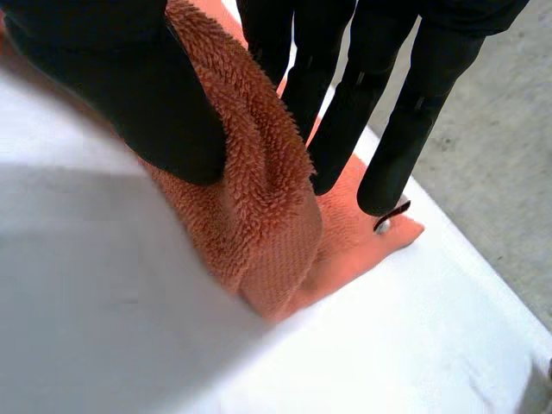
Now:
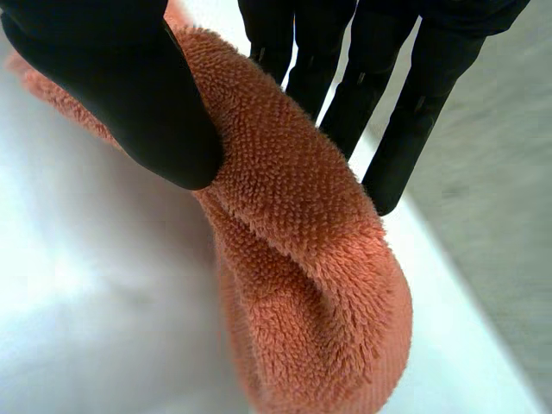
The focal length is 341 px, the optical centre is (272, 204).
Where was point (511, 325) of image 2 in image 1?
[513, 270]
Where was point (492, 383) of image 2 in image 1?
[517, 321]
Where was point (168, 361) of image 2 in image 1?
hidden
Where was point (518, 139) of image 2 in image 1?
[499, 85]
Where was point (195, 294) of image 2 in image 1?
hidden
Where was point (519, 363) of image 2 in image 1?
[526, 307]
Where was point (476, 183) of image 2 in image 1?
[462, 134]
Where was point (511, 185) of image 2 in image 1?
[497, 131]
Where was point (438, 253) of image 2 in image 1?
[433, 208]
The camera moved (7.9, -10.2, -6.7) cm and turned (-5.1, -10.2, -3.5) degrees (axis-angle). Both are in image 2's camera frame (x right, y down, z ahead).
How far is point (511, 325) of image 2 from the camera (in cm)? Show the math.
Match in image 1: (513, 270)
Lens distortion: small
Corrected for the turn = (513, 270) rotated by (5.1, 10.2, 3.5) degrees = (608, 266)
Shift in x = 608 - 511 = 97 px
Pixels from centre = 608 - 272 = 336 px
Depth = (focal length * move right - pixels from centre * move ahead) / shift = (341 * 7.9 - 336 * (-6.7)) / 97 = (2693.9 - (-2251.2)) / 97 = 4945.1 / 97 = 51.0 cm
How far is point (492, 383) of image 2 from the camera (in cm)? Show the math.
Match in image 1: (517, 321)
Lens distortion: small
Corrected for the turn = (517, 321) rotated by (5.1, 10.2, 3.5) degrees = (605, 322)
Shift in x = 605 - 492 = 113 px
Pixels from centre = 605 - 272 = 333 px
Depth = (focal length * move right - pixels from centre * move ahead) / shift = (341 * 7.9 - 333 * (-6.7)) / 113 = (2693.9 - (-2231.1)) / 113 = 4925 / 113 = 43.6 cm
